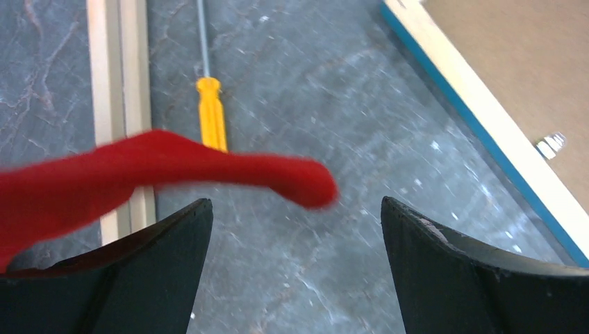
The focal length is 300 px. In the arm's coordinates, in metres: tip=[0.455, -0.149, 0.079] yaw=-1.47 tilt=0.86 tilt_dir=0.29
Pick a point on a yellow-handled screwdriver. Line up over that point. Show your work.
Yellow-handled screwdriver: at (213, 135)
Where the gripper would land: (316, 190)
Gap right in the image: about -0.068 m
Gap up in the image: about 0.039 m
Image right, in the arm's axes = (cos(yaw), sin(yaw)) = (cos(-1.47), sin(-1.47)) = (0.101, -0.995)
Image up, in the arm's axes = (-sin(yaw), cos(yaw)) = (0.995, 0.101)
Move = gap right * image right + gap up * image up = -0.068 * (0.101, -0.995) + 0.039 * (0.995, 0.101) = (0.032, 0.072) m
New position = tip + move = (0.455, -0.149) + (0.032, 0.072) = (0.487, -0.077) m
Length of the move = sqrt(0.032^2 + 0.072^2) = 0.079 m
Lined up before the move (within 0.02 m)? 0.079 >= 0.02, so no
